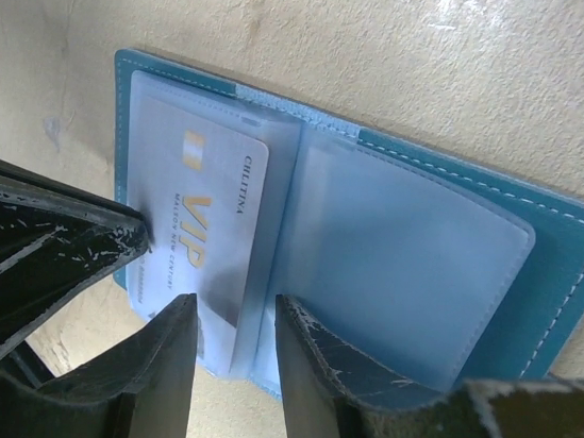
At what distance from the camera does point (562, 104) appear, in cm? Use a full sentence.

Looking through the camera, point (562, 104) is about 9.8 cm away.

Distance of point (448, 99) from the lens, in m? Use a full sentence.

Point (448, 99) is at a depth of 0.110 m.

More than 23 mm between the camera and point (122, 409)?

Yes.

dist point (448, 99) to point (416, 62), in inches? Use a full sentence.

The segment joining point (448, 99) and point (416, 62) has a length of 0.5 in.

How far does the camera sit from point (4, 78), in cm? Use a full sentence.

The distance between the lens and point (4, 78) is 22.9 cm.

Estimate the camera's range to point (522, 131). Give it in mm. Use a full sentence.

Along the camera's viewing axis, point (522, 131) is 103 mm out.

